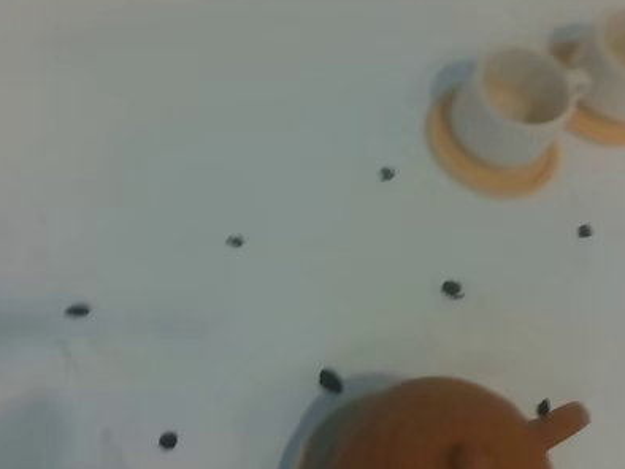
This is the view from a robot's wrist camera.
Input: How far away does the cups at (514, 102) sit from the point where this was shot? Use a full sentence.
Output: From the lens, the cups at (514, 102) is about 51 centimeters away.
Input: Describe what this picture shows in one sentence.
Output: A blurry view of a white surface scattered with small dark bits, with two white cups on tan round bases at the upper right and a rounded brown object, likely a teapot, at the bottom.
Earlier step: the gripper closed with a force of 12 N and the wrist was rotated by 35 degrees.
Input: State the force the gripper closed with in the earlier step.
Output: 12 N
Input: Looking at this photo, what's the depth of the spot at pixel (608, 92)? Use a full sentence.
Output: From where the picture was taken, the spot at pixel (608, 92) is about 52 centimeters away.
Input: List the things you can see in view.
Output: Two white cups on tan round bases, a rounded brown object that looks like a teapot, and several small dark bits on a white surface.
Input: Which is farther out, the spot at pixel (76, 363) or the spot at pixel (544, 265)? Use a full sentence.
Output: Measured from the camera, the farther of the spot at pixel (76, 363) and the spot at pixel (544, 265) is the spot at pixel (544, 265).
